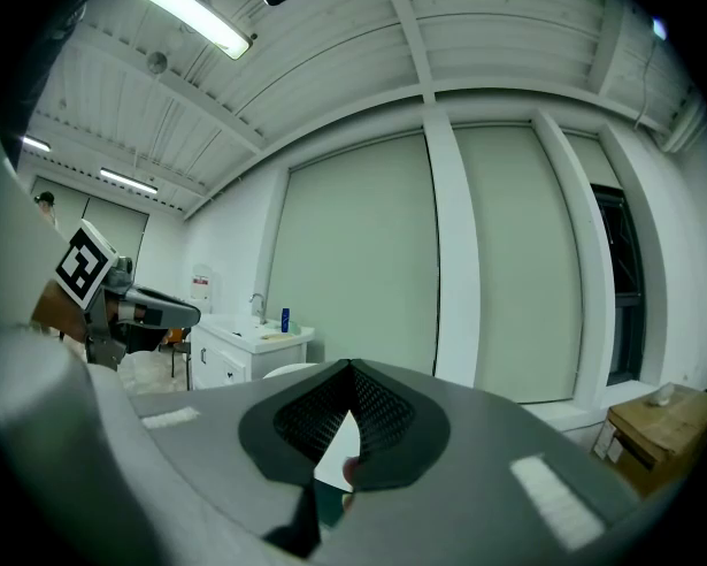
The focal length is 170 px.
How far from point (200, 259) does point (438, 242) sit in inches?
134.04

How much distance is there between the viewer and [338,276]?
1326mm

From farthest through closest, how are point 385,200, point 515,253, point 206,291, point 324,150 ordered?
point 206,291 → point 324,150 → point 385,200 → point 515,253

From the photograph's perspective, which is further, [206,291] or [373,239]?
[206,291]

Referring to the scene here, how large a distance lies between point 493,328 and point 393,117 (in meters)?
1.753

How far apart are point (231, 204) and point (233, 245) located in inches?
31.06

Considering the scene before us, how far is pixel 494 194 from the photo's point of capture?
2.911ft

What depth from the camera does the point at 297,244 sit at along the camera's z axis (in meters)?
1.566

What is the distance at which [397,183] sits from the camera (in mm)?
1209

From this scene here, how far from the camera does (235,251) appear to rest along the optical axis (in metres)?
1.805

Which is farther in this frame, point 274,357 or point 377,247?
point 377,247

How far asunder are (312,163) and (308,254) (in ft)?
3.553

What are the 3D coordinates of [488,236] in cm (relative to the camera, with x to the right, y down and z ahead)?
(85.2, -29.1, 91.4)

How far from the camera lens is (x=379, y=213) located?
1242 mm

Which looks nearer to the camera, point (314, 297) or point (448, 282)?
point (448, 282)

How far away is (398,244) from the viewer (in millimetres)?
1157

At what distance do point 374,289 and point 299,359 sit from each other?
699mm

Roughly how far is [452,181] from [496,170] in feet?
1.383

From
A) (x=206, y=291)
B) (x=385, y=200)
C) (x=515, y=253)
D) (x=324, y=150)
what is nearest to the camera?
(x=515, y=253)

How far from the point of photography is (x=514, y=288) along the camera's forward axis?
0.822 metres

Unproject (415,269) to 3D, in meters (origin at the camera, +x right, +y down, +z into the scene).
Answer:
(0.404, -0.085, 1.090)

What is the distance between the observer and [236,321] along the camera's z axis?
4.111 ft

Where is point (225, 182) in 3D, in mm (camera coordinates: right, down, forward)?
(-2003, -1559, 2121)
